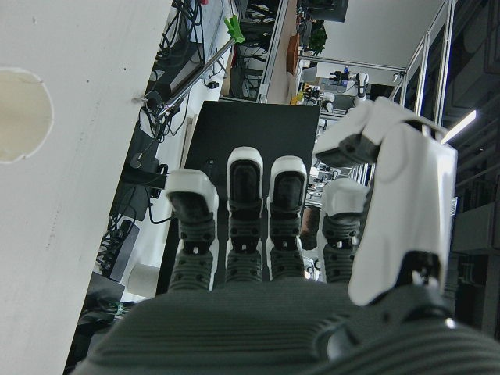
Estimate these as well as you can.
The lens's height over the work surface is 350 mm.
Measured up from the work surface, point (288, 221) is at 340 mm.
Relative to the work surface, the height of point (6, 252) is 0 mm.
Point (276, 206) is 332 mm above the work surface.
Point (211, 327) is 332 mm above the work surface.
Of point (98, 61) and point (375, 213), point (375, 213) is higher.
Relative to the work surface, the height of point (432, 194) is 380 mm.
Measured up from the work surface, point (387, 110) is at 369 mm.
